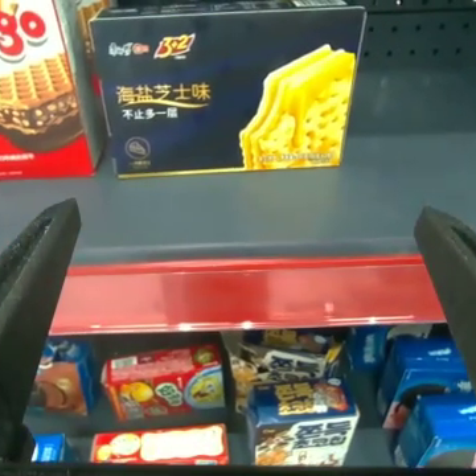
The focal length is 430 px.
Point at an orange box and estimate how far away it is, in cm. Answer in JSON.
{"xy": [161, 382], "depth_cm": 51.8}
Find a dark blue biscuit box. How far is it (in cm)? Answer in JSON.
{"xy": [302, 415], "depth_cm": 39.9}
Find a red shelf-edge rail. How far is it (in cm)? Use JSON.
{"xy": [205, 295], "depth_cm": 22.6}
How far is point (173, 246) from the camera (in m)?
0.230
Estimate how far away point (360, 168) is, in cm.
29.4
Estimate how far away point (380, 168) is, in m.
0.294
